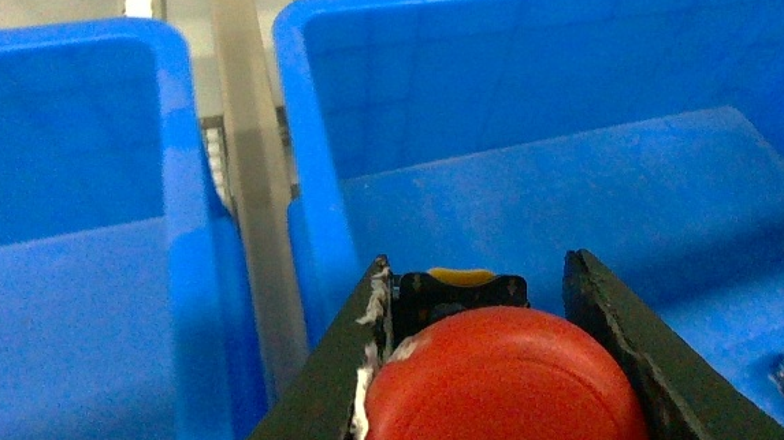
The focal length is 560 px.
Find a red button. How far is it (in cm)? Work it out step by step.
Position in the image: (502, 388)
Endpoints: (371, 385), (630, 385)
Apparent size = 630 − 371 = 259 px
Real size ≈ 3.3 cm
Depth = focal length × real size ÷ apparent size = 560 × 3.3 ÷ 259 = 7.1 cm
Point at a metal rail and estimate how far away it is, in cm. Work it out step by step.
Position in the image: (242, 137)
Endpoints: (224, 105), (271, 97)
Apparent size = √((271 − 224)² + (105 − 97)²) = 48 px
Real size ≈ 3.6 cm
Depth = focal length × real size ÷ apparent size = 560 × 3.6 ÷ 48 = 42.0 cm
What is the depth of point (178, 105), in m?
0.233
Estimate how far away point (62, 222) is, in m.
0.344
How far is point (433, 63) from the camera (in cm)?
33.9
